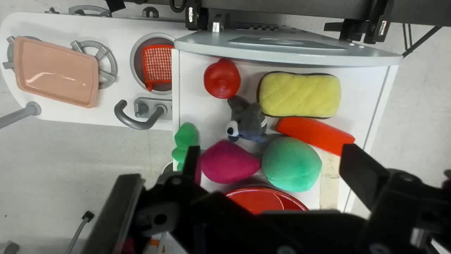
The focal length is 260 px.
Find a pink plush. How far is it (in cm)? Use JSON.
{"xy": [229, 162], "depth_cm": 31.0}
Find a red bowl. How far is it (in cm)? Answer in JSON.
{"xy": [266, 201], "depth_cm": 37.4}
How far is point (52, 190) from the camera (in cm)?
148.0
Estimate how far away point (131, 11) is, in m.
0.701
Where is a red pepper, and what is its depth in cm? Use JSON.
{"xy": [222, 78], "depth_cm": 26.5}
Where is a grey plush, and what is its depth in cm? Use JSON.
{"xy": [248, 123], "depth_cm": 27.8}
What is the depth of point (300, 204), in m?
0.333
